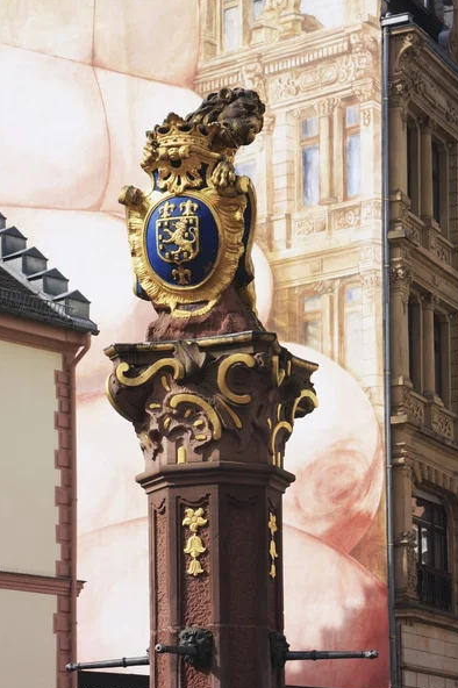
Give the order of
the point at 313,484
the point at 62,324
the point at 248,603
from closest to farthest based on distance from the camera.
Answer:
the point at 248,603
the point at 62,324
the point at 313,484

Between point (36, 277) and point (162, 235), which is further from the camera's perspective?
point (36, 277)

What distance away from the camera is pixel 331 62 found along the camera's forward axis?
1862 inches

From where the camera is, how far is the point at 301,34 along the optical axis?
158 feet

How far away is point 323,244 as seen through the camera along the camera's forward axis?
46938 millimetres

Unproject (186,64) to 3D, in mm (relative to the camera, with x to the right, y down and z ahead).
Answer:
(-952, -6270, 48566)

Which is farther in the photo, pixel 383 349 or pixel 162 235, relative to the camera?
pixel 383 349

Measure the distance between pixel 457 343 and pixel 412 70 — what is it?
643cm

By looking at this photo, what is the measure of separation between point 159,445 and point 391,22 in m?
33.8

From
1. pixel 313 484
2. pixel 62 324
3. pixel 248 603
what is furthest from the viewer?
pixel 313 484

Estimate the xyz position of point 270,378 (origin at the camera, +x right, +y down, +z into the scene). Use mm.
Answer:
(258, 215, 13547)

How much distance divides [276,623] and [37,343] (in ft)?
81.3

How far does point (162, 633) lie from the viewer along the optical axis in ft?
44.0

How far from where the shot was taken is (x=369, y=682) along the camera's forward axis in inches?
1754

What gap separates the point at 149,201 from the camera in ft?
46.1

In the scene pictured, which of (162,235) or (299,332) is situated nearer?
(162,235)

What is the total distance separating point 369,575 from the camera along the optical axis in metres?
44.7

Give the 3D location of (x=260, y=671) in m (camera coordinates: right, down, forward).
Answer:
(0.20, 2.00, 13.24)

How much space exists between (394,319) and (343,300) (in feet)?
4.41

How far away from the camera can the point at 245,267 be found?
13860 mm

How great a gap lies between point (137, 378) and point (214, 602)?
5.00ft

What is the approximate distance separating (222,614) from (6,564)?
76.9ft

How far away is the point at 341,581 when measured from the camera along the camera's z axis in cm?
4506
